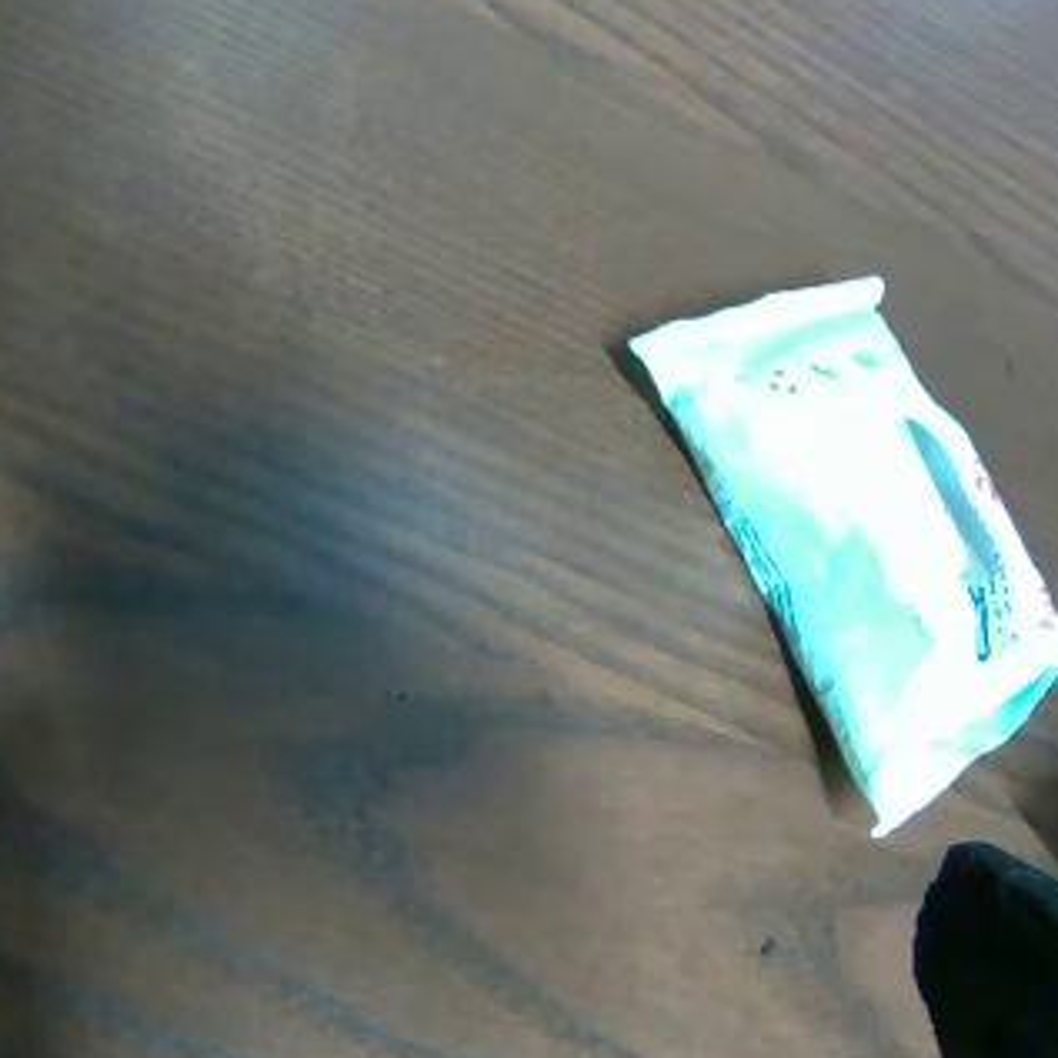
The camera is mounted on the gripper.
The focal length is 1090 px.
The white wipes pack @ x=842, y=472 should sit in the middle of the final image. Adding canvas is not allowed, only trimming: which side, left or right?
Answer:
Left.
Does the white wipes pack come after or before the image centre in a left-to-right scan?
Answer:
After.
